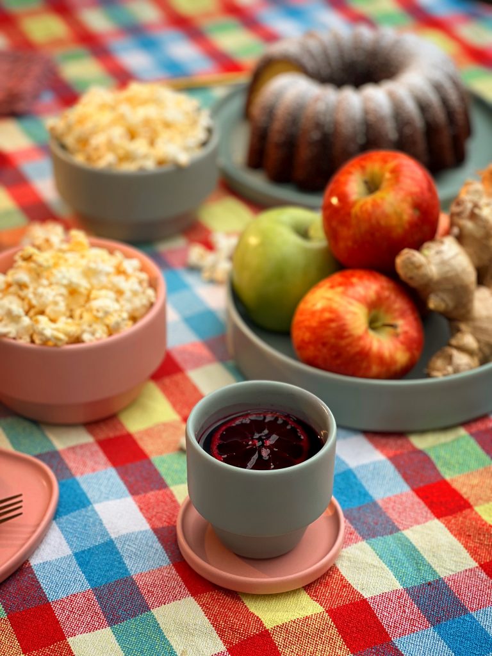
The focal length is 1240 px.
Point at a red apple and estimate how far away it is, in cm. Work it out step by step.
Position in the image: (357, 325)
Edge pixels: (295, 316), (423, 336)
Size in pixels = √((423 − 295)² + (336 − 316)²) = 130 px
Real size ≈ 8.5 cm
Depth = focal length × real size ÷ size in pixels = 1240 × 8.5 ÷ 130 = 81.1 cm
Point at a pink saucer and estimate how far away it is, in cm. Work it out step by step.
Position in the image: (261, 569)
Edge pixels: (182, 552), (337, 553)
Size in pixels = √((337 − 182)² + (553 − 552)²) = 155 px
Real size ≈ 9.0 cm
Depth = focal length × real size ÷ size in pixels = 1240 × 9.0 ÷ 155 = 72.0 cm
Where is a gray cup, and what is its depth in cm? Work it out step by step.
Position in the image: (260, 492)
Edge pixels: (258, 380), (261, 557)
Size in pixels = √((261 − 258)² + (557 − 380)²) = 177 px
Real size ≈ 9.8 cm
Depth = focal length × real size ÷ size in pixels = 1240 × 9.8 ÷ 177 = 68.7 cm
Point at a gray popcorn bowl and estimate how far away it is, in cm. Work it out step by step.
Position in the image: (136, 194)
Edge pixels: (61, 195), (213, 189)
Size in pixels = √((213 − 61)² + (195 − 189)²) = 152 px
Real size ≈ 12.2 cm
Depth = focal length × real size ÷ size in pixels = 1240 × 12.2 ÷ 152 = 99.5 cm
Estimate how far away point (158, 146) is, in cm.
98.3
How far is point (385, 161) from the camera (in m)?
0.845
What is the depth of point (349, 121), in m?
1.033
